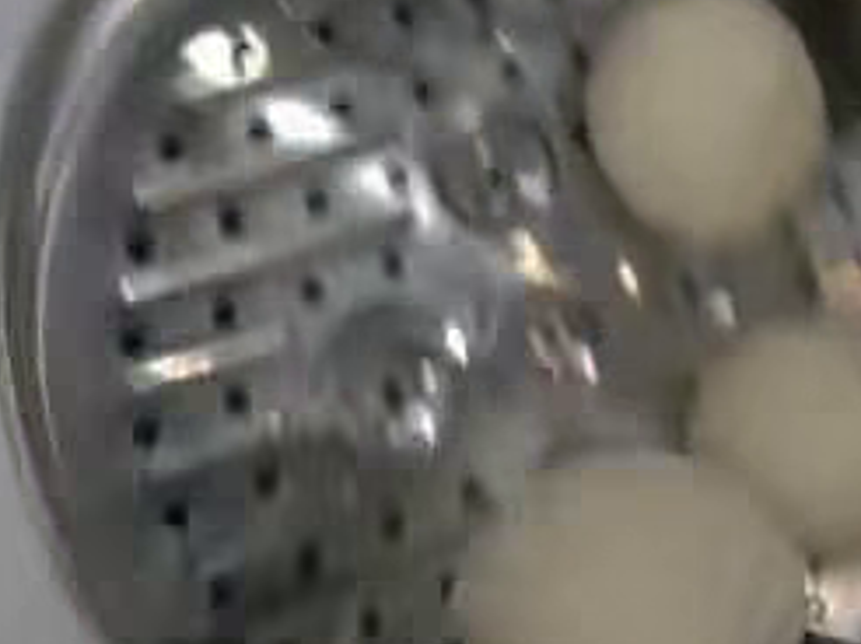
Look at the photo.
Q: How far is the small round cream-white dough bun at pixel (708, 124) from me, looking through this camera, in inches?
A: 13.0 in.
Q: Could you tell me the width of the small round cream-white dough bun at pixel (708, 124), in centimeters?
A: 6.8 cm.
